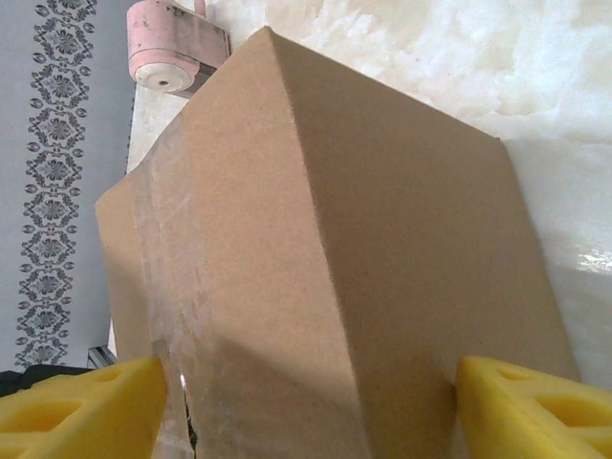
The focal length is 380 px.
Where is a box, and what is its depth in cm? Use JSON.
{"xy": [323, 239], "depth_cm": 7.7}
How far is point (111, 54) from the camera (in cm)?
56.6
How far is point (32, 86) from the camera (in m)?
0.509
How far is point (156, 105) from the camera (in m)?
0.483
